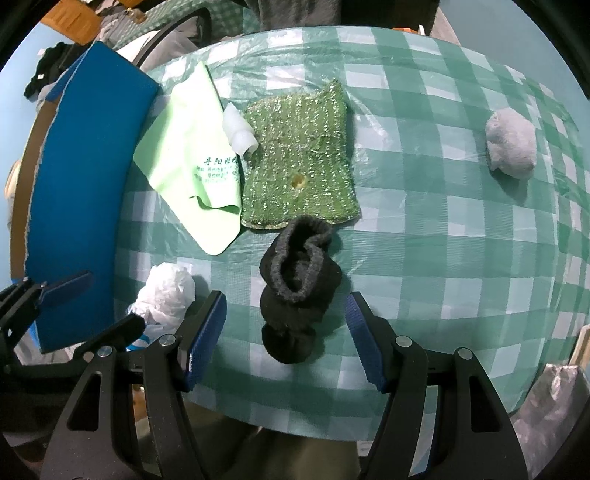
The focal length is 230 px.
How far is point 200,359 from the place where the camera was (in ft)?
0.243

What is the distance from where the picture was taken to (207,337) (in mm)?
85

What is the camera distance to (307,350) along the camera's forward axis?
5.25 inches

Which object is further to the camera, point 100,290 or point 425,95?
point 100,290

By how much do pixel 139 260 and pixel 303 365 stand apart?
0.177 meters

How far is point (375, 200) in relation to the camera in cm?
14.3

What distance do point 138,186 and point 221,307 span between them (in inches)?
6.82

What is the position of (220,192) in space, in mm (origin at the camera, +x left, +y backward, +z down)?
(48, -163, -35)

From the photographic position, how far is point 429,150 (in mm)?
133

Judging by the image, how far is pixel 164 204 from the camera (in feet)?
0.604

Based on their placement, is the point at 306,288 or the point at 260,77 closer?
the point at 306,288

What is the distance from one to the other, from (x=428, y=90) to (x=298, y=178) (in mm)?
141

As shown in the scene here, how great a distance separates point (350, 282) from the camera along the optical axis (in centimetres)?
14.5

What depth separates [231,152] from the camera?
165 millimetres

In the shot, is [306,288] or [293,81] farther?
[293,81]

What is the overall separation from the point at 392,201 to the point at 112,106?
0.268 meters

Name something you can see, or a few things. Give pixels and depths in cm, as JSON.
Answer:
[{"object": "bench", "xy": [424, 229], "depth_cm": 13.4}, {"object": "scourer", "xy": [299, 163], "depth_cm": 14.2}]

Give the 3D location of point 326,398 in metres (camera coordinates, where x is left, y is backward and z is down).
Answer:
(-0.032, -0.144, 0.124)
